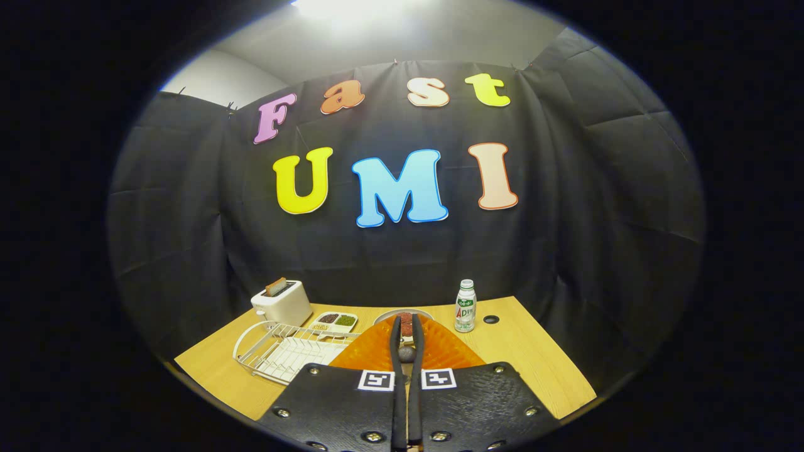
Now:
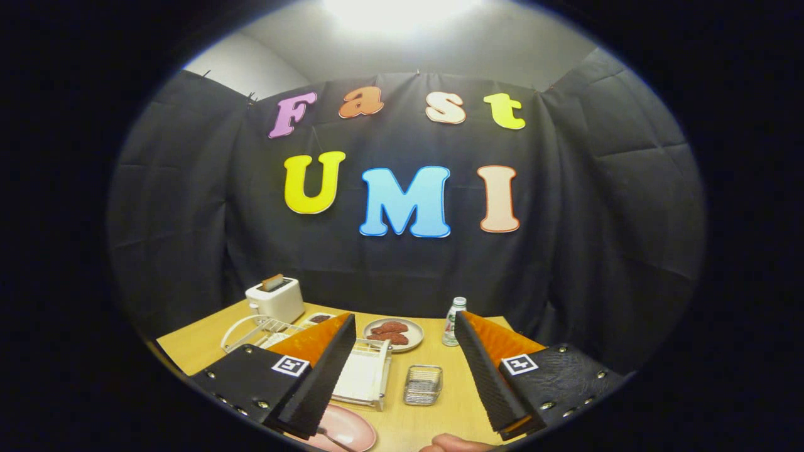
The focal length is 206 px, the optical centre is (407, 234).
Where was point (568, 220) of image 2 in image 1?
[567, 192]
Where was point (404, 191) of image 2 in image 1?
[397, 178]
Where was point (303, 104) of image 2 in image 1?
[283, 106]
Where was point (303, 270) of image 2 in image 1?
[304, 271]
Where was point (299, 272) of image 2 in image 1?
[301, 273]
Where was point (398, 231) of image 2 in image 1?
[395, 219]
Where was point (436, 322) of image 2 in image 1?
[446, 309]
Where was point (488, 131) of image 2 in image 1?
[474, 110]
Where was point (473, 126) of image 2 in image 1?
[458, 107]
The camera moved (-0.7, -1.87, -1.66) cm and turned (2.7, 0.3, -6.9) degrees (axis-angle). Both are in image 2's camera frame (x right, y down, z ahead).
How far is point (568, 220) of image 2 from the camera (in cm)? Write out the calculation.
In image 1: (567, 192)
Lens distortion: too large to triangulate
Depth by eye ≈ 65.8 cm
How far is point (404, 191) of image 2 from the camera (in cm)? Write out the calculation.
In image 1: (397, 178)
Lens distortion: too large to triangulate
Depth by eye ≈ 76.1 cm
